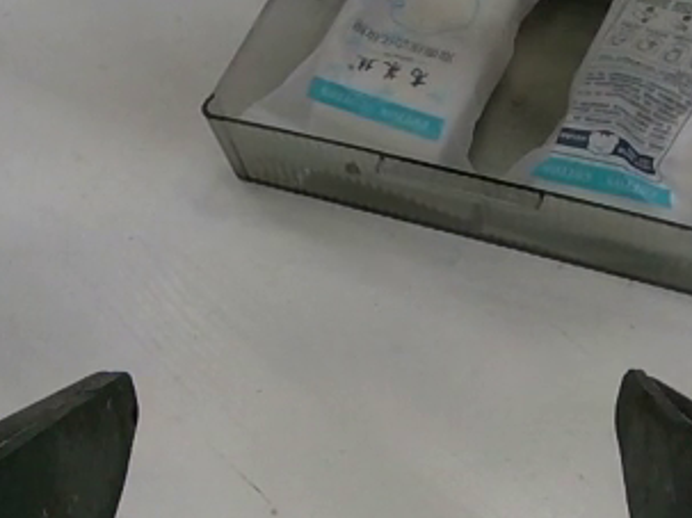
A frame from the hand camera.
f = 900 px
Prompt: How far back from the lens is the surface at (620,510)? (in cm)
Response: ~32.5 centimeters

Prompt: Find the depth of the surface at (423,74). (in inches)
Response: ~15.5 inches

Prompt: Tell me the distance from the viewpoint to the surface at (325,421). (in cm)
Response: ~36.3 centimeters

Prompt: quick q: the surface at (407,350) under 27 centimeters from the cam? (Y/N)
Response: N

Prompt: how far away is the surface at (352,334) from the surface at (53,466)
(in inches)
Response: ~10.5 inches

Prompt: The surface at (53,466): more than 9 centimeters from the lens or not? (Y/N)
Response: Y

